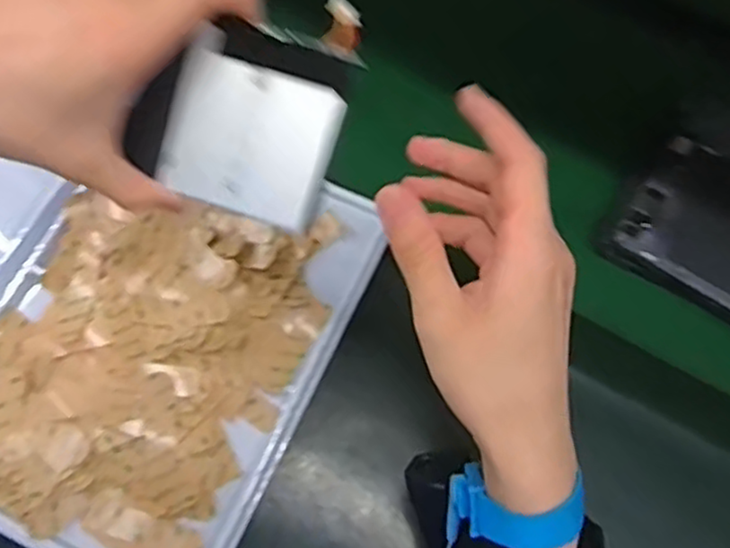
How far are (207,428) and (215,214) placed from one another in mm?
167

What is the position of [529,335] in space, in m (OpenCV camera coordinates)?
(0.068, 0.025, 0.292)

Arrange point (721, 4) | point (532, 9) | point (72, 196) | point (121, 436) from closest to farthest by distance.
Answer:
1. point (121, 436)
2. point (72, 196)
3. point (721, 4)
4. point (532, 9)

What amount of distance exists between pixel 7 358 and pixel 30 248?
0.086m

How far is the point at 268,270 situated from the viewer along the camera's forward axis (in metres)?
0.547

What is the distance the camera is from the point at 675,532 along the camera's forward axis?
1.589 ft

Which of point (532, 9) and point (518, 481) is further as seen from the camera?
point (532, 9)

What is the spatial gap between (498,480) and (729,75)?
1.770ft

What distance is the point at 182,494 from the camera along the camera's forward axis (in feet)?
1.619

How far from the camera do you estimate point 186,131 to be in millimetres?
346

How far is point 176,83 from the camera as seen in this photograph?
34.1cm

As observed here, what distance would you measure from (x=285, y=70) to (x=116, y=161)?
0.089 metres

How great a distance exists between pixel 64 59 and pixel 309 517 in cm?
35.0

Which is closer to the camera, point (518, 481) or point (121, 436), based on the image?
point (518, 481)

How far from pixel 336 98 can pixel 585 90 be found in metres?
0.483

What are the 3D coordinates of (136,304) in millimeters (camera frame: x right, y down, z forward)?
(-164, 21, 515)

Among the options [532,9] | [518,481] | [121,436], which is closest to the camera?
[518,481]

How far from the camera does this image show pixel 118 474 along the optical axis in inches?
19.65

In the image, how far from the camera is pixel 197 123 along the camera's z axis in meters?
0.346

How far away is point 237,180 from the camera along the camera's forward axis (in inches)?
13.85

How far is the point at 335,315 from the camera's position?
540 mm

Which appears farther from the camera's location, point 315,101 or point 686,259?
point 686,259

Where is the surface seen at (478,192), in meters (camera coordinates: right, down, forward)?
(0.059, -0.042, 0.361)
